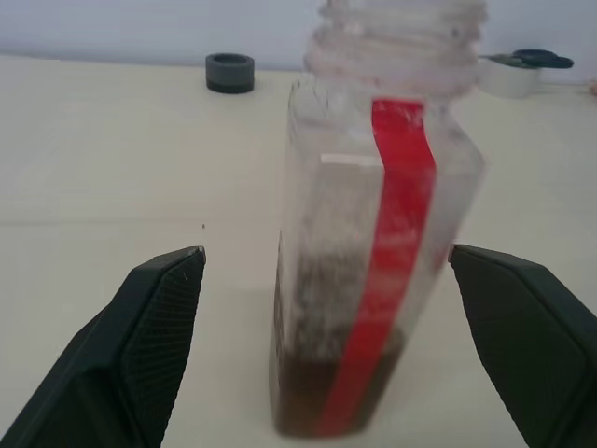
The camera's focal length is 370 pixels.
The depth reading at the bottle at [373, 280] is 4.0 inches.
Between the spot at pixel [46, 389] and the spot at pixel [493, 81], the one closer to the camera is the spot at pixel [46, 389].
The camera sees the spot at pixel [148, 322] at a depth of 2.6 inches.
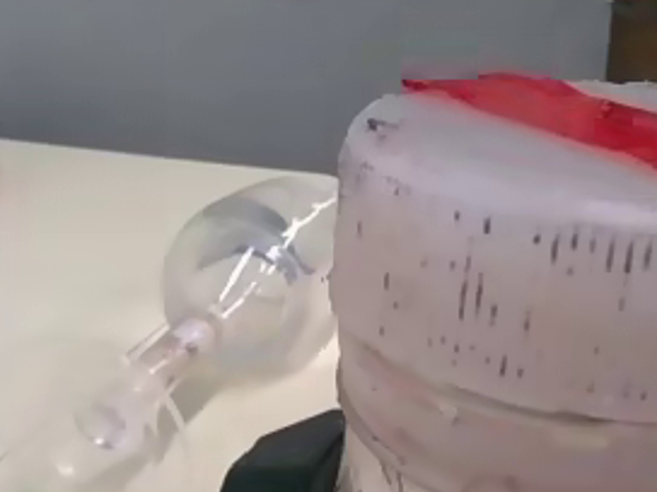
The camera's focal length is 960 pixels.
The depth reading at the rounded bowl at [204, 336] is 14.0 inches.
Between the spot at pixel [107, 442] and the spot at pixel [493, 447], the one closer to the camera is the spot at pixel [493, 447].
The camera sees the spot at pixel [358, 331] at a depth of 2.5 inches.
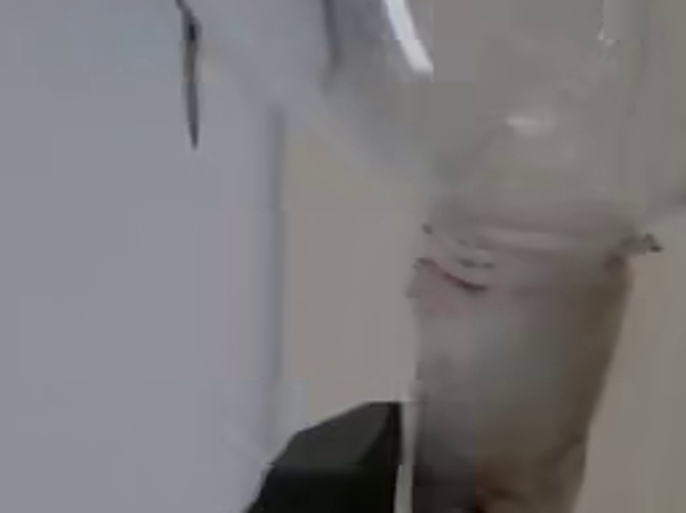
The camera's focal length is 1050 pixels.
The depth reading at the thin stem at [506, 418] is 3.5 inches.
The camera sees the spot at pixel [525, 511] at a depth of 3.6 inches.
